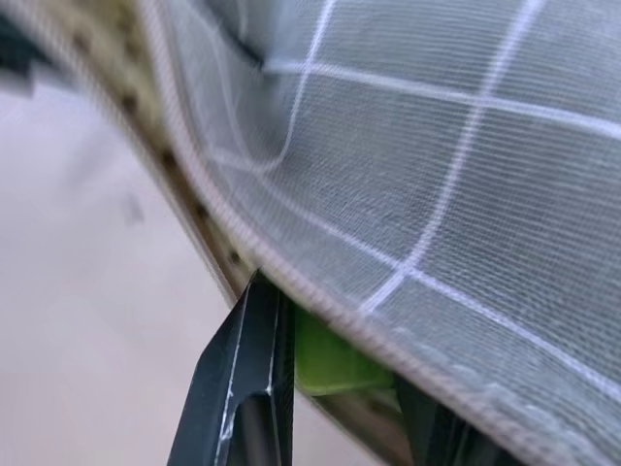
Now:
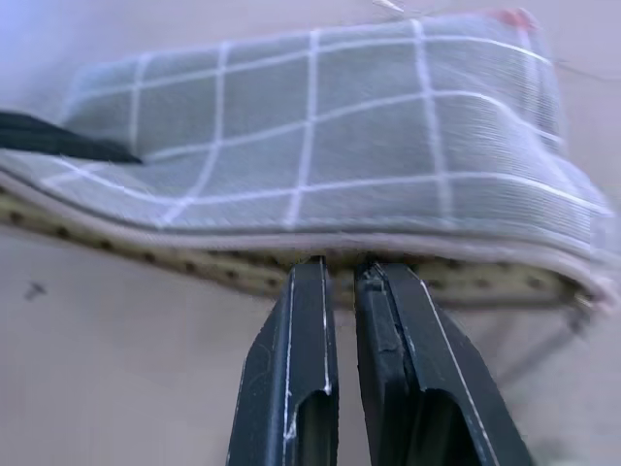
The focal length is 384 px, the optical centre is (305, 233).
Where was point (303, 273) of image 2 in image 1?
on the gripper
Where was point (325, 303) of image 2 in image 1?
on the gripper
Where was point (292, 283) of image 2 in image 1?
on the gripper
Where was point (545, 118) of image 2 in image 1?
out of view
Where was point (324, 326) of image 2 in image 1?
on the gripper
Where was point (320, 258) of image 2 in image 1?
on the gripper
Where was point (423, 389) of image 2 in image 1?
on the gripper
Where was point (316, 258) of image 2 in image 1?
on the gripper
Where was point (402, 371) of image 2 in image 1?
on the gripper
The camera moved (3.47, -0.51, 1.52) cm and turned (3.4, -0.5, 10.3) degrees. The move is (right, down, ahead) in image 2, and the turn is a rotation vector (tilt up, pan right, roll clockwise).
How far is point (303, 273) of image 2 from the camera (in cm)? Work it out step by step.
In image 1: it moves with the camera, so can't triangulate
Estimated depth ≈ 7.9 cm
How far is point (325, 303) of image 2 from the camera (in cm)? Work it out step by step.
In image 1: it moves with the camera, so can't triangulate
Estimated depth ≈ 6.9 cm
